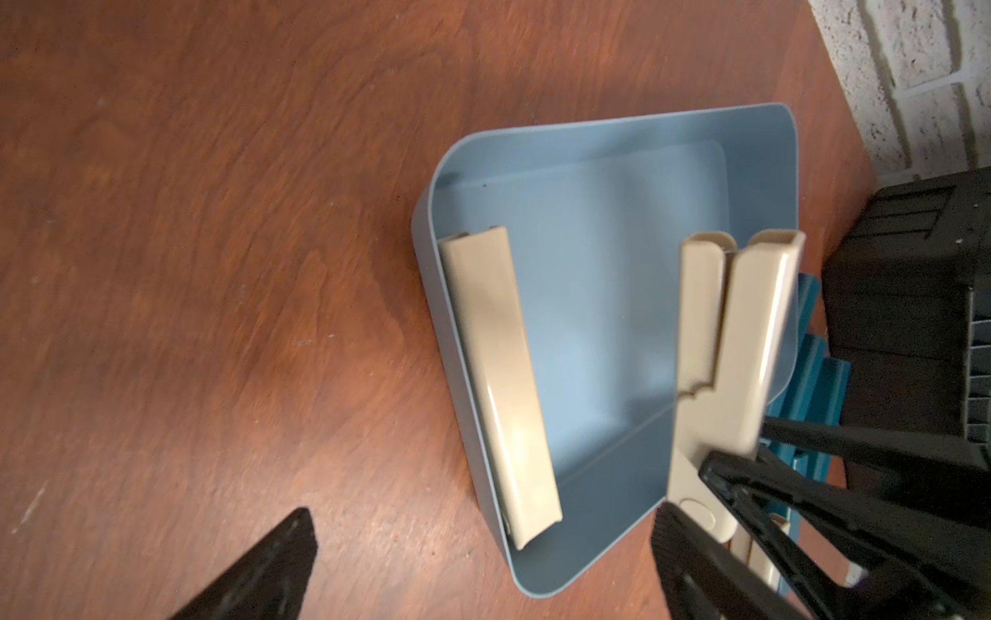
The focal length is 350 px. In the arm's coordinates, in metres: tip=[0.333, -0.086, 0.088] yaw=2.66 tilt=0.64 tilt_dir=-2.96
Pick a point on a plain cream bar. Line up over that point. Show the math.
Plain cream bar: pixel (476, 259)
Going straight down, the gripper lands at: (406, 417)
Offset right in the picture: about 0.014 m
Offset up in the picture: about 0.065 m
Picture right, in the arm's axes = (cos(yaw), sin(yaw)) = (cos(2.66), sin(2.66)) = (-0.886, 0.463)
Picture up, in the arm's axes = (-sin(yaw), cos(yaw)) = (-0.463, -0.886)
Move = offset right * picture right + offset up * picture up = 0.014 * (-0.886, 0.463) + 0.065 * (-0.463, -0.886) = (-0.042, -0.051) m
Target = tip + move = (0.333, -0.086) + (-0.042, -0.051) = (0.291, -0.137) m
Length of the move = sqrt((-0.042)^2 + (-0.051)^2) = 0.066 m
Lined up before moving (within 0.02 m)? 0.066 >= 0.02, so no
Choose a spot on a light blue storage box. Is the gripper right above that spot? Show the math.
Light blue storage box: pixel (596, 192)
Going straight down, the gripper lands at: (406, 417)
Offset right in the picture: about 0.112 m
Offset up in the picture: about 0.105 m
Picture right, in the arm's axes = (cos(yaw), sin(yaw)) = (cos(2.66), sin(2.66)) = (-0.886, 0.463)
Picture up, in the arm's axes = (-sin(yaw), cos(yaw)) = (-0.463, -0.886)
Move = offset right * picture right + offset up * picture up = 0.112 * (-0.886, 0.463) + 0.105 * (-0.463, -0.886) = (-0.148, -0.041) m
Target = tip + move = (0.333, -0.086) + (-0.148, -0.041) = (0.185, -0.127) m
Length of the move = sqrt((-0.148)^2 + (-0.041)^2) = 0.154 m
Lined up (within 0.02 m)? 0.154 >= 0.02, so no
